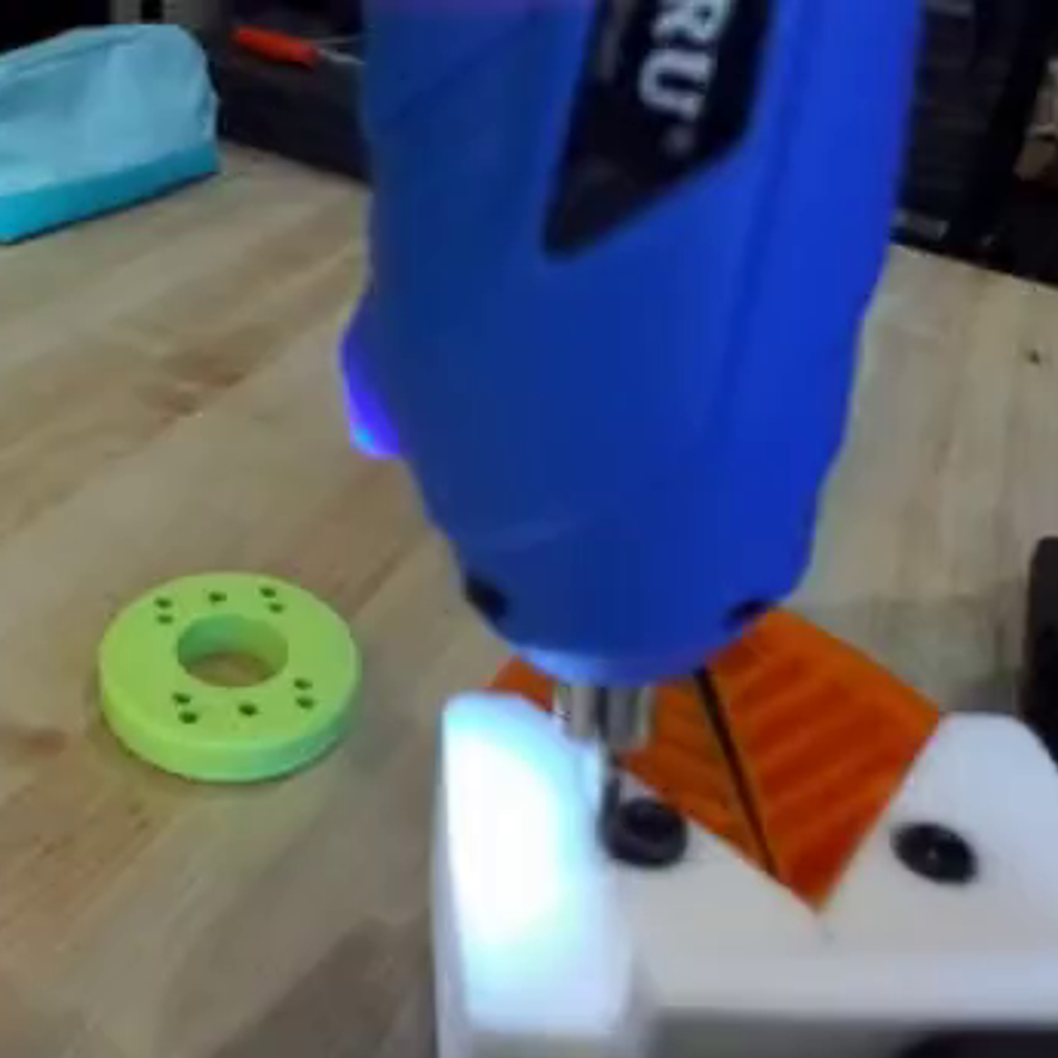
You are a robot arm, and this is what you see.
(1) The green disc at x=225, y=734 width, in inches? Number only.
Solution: 3.4
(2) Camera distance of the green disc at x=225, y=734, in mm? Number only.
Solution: 354
